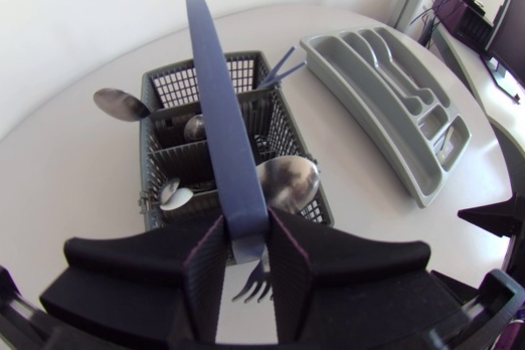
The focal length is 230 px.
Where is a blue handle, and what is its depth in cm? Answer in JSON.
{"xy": [243, 208], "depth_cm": 8.5}
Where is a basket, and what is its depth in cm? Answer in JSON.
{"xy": [163, 128], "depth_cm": 24.9}
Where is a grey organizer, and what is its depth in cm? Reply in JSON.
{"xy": [362, 62], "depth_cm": 35.8}
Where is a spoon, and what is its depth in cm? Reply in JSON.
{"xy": [194, 127], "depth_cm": 25.1}
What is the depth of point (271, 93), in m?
0.254
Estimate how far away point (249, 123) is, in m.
0.287
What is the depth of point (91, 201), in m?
0.286
